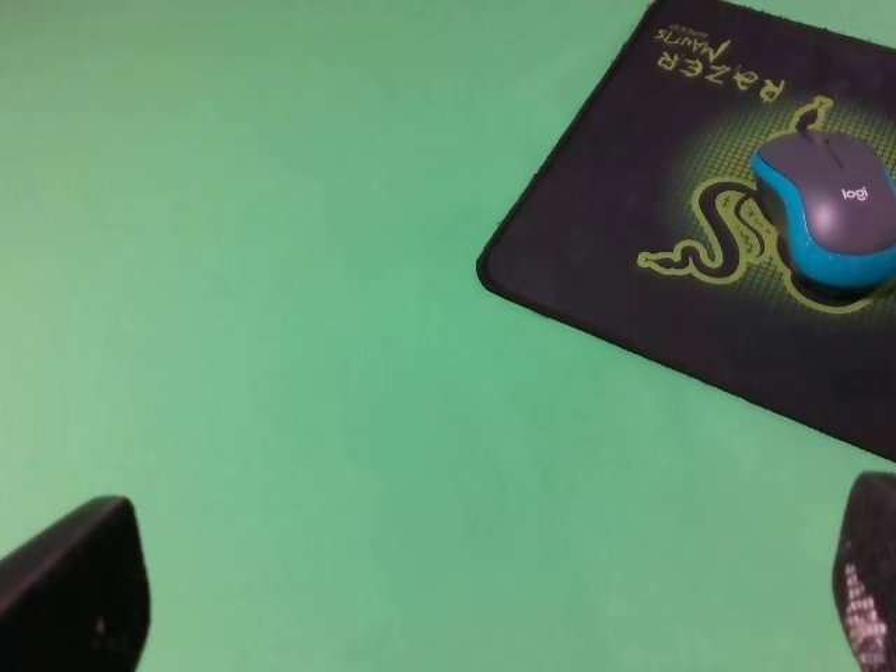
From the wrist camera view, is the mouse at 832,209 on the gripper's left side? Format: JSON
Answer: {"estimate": false}
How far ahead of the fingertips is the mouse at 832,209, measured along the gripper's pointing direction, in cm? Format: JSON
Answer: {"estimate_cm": 28}
